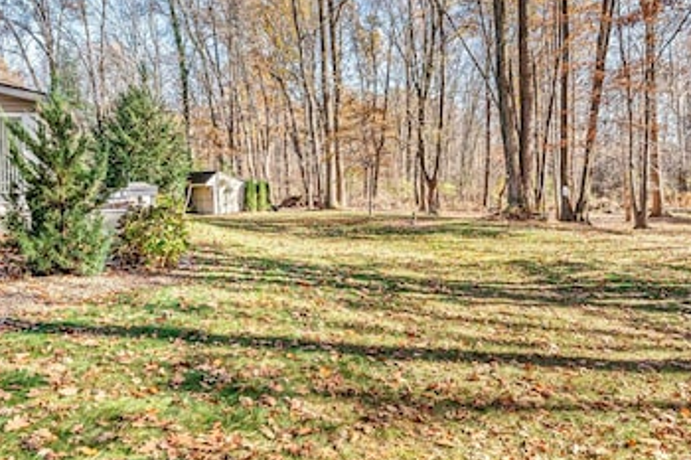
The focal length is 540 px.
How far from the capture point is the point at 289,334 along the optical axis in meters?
5.53

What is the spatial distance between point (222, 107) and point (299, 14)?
694 cm

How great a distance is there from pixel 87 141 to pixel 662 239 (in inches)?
427

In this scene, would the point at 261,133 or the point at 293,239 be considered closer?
the point at 293,239

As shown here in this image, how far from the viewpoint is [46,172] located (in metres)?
7.36

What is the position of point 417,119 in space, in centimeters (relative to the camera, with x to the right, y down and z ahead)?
(331, -506, 2407)

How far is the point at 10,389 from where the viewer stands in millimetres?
4013

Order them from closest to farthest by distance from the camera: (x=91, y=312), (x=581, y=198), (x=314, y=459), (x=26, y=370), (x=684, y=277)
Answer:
(x=314, y=459), (x=26, y=370), (x=91, y=312), (x=684, y=277), (x=581, y=198)

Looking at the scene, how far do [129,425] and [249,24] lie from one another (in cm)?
2694

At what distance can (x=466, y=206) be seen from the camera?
1199 inches

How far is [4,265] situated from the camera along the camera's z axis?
7837 millimetres

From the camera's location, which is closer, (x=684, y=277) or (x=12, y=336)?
(x=12, y=336)

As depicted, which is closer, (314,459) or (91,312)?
(314,459)

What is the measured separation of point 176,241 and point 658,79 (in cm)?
1404

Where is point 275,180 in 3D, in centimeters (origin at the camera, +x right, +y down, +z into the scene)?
(-480, -362, 3849)

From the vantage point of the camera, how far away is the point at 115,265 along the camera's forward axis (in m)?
8.58

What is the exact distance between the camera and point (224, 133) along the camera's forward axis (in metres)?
28.4

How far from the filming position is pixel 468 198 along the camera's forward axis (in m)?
32.7

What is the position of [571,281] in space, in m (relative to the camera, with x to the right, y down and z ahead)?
(3.28, 0.72, 7.73)

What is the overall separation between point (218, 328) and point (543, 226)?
8955 mm

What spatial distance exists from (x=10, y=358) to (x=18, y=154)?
11.6ft

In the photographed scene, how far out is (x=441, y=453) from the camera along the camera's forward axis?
346 cm

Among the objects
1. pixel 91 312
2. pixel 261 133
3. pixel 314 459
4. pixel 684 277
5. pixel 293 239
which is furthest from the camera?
pixel 261 133
